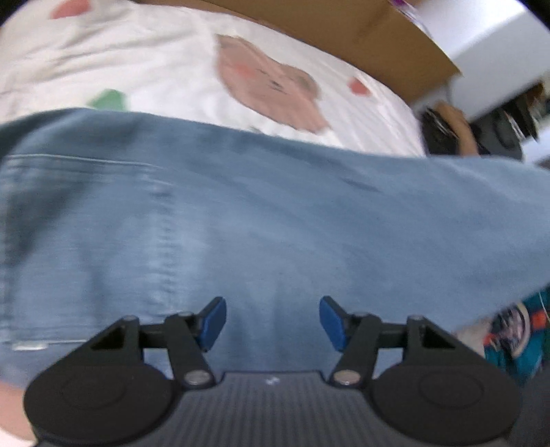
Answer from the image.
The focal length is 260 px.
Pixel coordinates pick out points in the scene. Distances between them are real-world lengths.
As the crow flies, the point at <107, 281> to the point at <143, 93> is 23 cm.
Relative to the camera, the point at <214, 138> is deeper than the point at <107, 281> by 7 cm.
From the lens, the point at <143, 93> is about 24 cm away.
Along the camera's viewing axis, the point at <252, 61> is 34 cm out.
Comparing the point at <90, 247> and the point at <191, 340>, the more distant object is the point at <90, 247>.
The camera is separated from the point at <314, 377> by 6 cm.
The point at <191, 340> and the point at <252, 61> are 41 cm apart.
